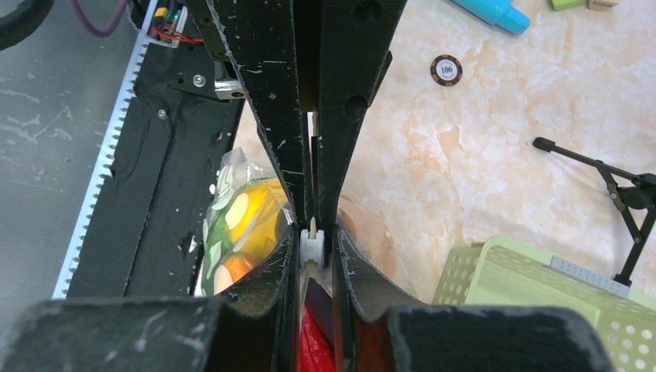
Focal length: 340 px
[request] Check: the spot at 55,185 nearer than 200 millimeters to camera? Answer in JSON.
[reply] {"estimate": false}
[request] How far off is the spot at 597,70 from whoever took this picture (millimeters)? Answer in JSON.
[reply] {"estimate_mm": 425}
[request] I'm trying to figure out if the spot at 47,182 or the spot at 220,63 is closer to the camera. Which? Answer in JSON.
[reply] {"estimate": "spot at 220,63"}
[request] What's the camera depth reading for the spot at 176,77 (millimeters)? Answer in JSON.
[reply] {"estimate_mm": 366}
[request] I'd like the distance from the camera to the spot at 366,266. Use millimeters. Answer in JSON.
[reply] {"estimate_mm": 98}
